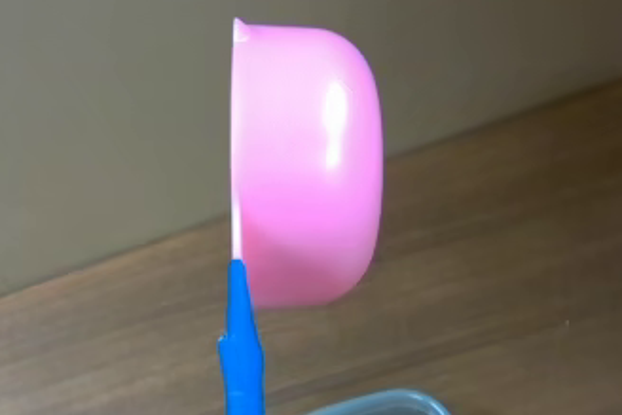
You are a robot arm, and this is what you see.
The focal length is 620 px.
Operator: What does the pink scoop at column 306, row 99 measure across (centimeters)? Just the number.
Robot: 3.4
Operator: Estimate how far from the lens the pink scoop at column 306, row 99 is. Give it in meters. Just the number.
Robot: 0.136
